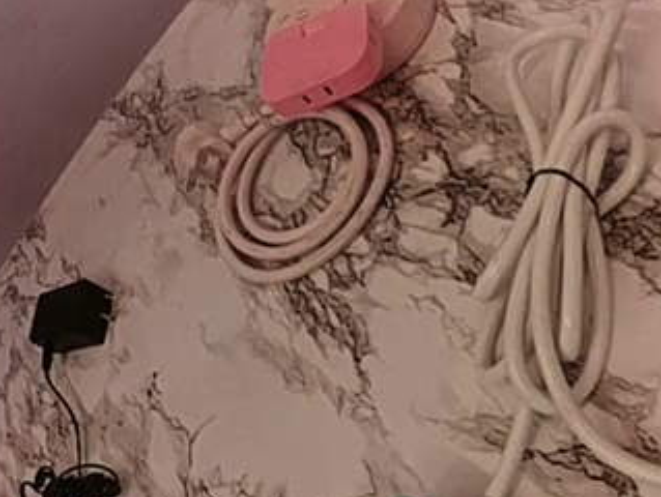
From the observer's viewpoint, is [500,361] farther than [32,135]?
No

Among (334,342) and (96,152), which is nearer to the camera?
(334,342)

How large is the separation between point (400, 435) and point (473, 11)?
234 millimetres

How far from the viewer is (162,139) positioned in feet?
1.611

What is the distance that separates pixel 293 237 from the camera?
36.0 cm

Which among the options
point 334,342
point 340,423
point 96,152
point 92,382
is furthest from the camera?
point 96,152

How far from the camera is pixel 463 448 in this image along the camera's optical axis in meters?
0.264

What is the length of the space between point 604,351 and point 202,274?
0.755ft

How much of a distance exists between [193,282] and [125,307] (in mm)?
59

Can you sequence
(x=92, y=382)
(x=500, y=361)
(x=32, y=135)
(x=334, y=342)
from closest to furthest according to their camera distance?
(x=500, y=361)
(x=334, y=342)
(x=92, y=382)
(x=32, y=135)

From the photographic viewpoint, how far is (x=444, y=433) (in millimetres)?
272

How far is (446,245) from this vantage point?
0.313 meters

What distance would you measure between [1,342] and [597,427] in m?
0.434

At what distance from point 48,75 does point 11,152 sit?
0.076 metres

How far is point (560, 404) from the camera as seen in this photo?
0.765 ft

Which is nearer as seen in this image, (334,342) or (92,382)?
(334,342)

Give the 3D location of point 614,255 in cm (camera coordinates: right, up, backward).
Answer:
(11.1, -0.2, -26.5)

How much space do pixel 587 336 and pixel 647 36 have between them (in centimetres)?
15.2

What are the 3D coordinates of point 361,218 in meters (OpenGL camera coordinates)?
(0.015, 0.014, -0.342)

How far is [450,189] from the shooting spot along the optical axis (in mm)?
327

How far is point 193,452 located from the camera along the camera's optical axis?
340 mm

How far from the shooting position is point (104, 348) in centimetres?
41.9

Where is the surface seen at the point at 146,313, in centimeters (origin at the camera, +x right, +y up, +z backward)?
(-10.9, -3.8, -41.1)
